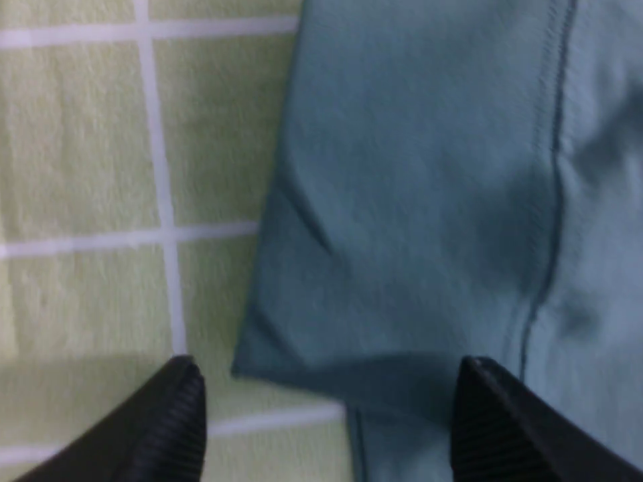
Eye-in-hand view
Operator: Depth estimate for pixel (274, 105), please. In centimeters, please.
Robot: The depth is 12.3 cm.
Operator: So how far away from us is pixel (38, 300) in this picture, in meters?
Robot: 0.117 m, roughly.
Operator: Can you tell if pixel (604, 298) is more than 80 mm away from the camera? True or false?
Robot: true
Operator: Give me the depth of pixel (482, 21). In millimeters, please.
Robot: I'd say 122 mm.
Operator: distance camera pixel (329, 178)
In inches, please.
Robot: Maybe 4.8 in.
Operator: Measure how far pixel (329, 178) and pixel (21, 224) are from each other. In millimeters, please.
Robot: I'd say 60 mm.
